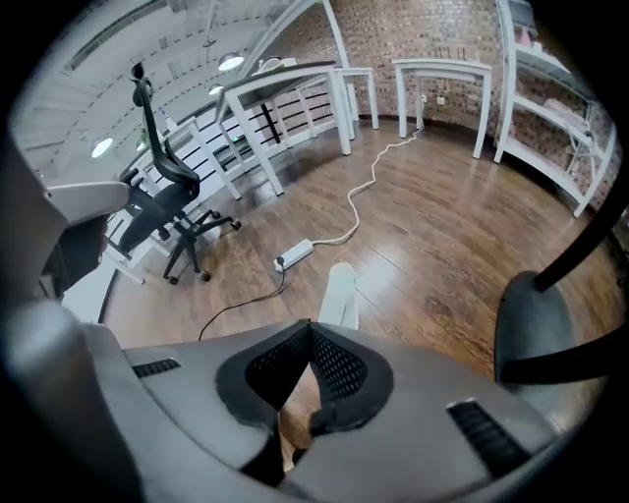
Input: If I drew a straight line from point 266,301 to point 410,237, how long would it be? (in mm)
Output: 637
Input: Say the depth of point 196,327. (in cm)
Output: 55.1
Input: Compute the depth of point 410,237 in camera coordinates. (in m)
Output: 0.548
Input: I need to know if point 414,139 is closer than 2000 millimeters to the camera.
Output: Yes.
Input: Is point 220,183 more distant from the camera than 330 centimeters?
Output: No.
